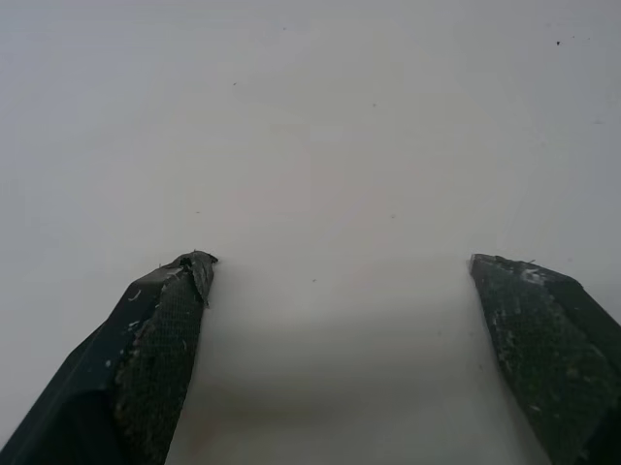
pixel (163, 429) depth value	2.8 inches.
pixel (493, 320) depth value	3.4 inches.
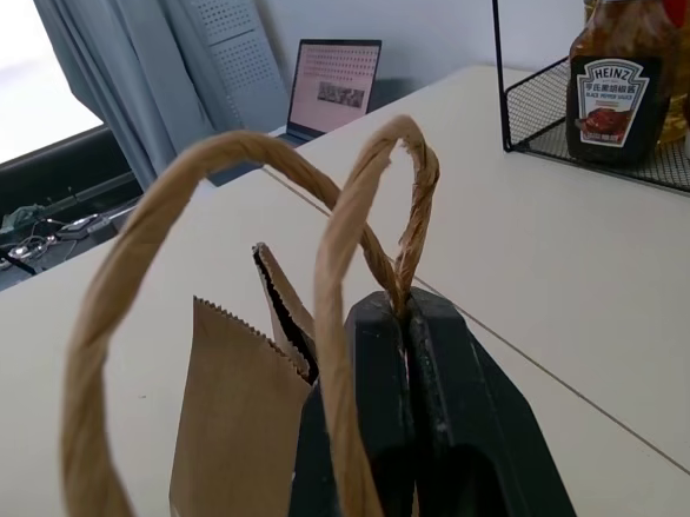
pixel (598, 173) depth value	16.1 inches.
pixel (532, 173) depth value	17.2 inches.
